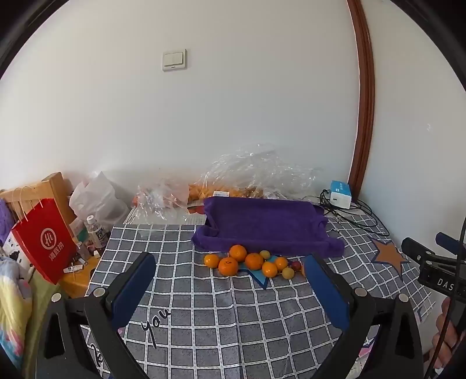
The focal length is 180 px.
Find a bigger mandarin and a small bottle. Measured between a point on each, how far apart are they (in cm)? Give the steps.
Bigger mandarin: at (229, 265), depth ~ 35.0 cm
Small bottle: at (98, 233), depth ~ 47.0 cm
Difference in the image plane ~ 43.6 cm
Depth difference = 47.0 - 35.0 = 12.0 cm
Total distance = sqrt(difference in the image plane**2 + depth difference**2) = sqrt(43.6**2 + 12.0**2) = 45.2 cm
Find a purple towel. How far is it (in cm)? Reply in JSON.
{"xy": [288, 228], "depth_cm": 49.4}
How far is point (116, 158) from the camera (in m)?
0.618
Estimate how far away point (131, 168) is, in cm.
64.6
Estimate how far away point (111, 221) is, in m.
0.580
